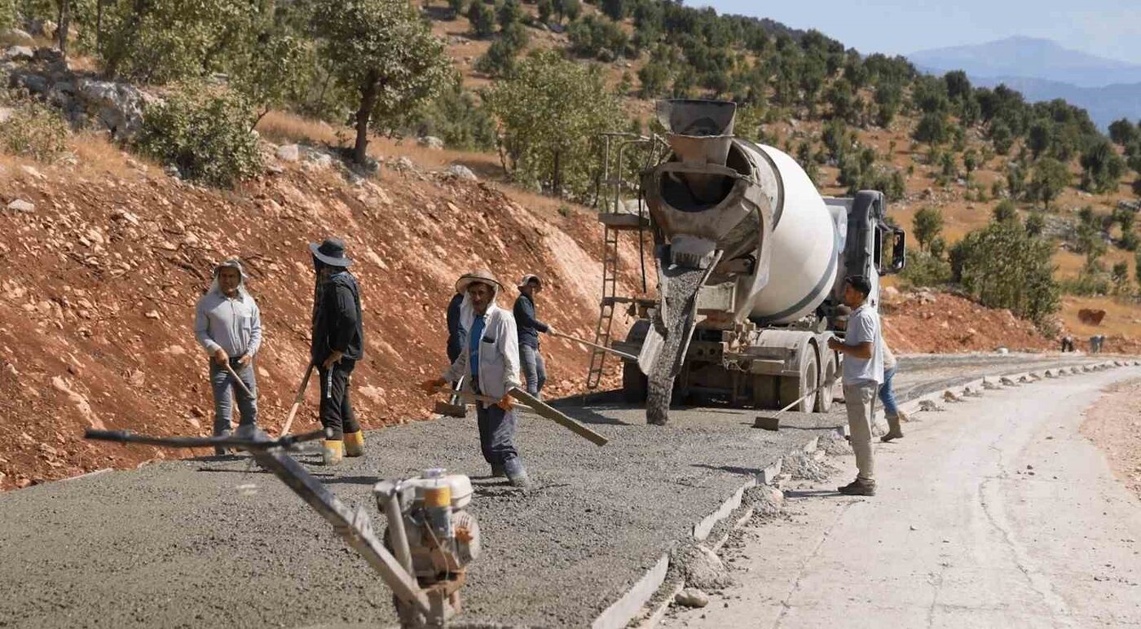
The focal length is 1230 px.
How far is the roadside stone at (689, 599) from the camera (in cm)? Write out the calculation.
Edges: (674, 596), (709, 600)
Physical span: about 20.6 cm
Apparent span = sqrt((709 - 674)^2 + (600 - 596)^2) = 35 px
Depth = focal length * physical span / apparent span = 1230 * 20.6 / 35 = 723.9 cm
